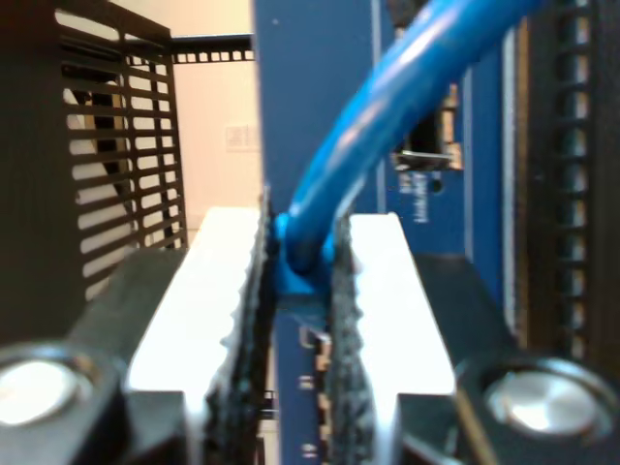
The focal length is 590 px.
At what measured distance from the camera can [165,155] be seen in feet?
1.680

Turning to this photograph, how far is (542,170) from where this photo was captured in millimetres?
102

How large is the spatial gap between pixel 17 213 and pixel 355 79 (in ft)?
0.814

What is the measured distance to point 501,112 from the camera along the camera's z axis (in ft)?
0.365

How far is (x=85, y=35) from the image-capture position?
1.262 feet

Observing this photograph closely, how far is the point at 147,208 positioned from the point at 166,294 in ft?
1.302

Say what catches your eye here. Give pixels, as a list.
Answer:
- bright blue cable (388, 107)

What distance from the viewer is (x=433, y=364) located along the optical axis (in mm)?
69

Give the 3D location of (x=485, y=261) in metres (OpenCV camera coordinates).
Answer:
(0.033, 0.006, 0.115)

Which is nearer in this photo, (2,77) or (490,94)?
(490,94)

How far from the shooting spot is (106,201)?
0.391 metres

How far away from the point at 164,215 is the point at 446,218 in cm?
41.5

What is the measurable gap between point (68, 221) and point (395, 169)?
0.282 m

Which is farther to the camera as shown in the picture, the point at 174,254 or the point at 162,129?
the point at 162,129

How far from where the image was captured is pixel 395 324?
0.077 meters

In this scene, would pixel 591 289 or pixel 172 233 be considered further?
pixel 172 233

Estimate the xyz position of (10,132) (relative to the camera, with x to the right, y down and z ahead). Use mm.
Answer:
(-153, -49, 297)

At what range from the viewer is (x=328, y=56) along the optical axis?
0.113 metres
